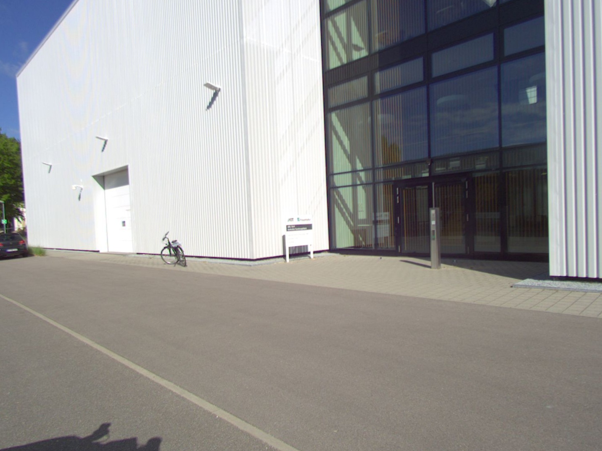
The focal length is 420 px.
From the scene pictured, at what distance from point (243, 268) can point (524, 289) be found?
742 cm

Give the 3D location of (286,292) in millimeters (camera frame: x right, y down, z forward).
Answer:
(-304, 1307, 8388)

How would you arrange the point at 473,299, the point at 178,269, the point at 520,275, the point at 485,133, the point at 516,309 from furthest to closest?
the point at 178,269
the point at 485,133
the point at 520,275
the point at 473,299
the point at 516,309

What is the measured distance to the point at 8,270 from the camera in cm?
1689

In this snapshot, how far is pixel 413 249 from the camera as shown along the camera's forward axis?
17.0 meters

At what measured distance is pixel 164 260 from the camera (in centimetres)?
1461

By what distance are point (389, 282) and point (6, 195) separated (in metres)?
54.7

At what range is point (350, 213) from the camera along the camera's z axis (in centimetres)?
1747

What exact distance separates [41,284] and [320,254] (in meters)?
9.26

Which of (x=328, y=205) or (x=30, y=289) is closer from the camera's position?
(x=30, y=289)

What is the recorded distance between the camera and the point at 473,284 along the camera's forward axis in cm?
814

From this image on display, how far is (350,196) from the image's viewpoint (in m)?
17.5

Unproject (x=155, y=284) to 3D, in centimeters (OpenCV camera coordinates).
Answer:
(-365, 145, 1029)

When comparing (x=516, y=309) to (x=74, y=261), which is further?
(x=74, y=261)

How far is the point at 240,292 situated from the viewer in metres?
8.57

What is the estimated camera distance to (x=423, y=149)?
13.7m

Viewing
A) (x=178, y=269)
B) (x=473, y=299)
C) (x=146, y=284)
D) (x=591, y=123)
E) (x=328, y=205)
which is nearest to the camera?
(x=473, y=299)

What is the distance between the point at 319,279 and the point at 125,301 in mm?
4216

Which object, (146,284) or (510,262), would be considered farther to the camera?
(510,262)

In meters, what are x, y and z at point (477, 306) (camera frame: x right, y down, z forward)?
(2.60, 1.17, 6.36)

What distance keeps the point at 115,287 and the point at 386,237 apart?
29.0ft

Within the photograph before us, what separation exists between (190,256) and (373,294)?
35.3 ft

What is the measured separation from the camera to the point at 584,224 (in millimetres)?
7503
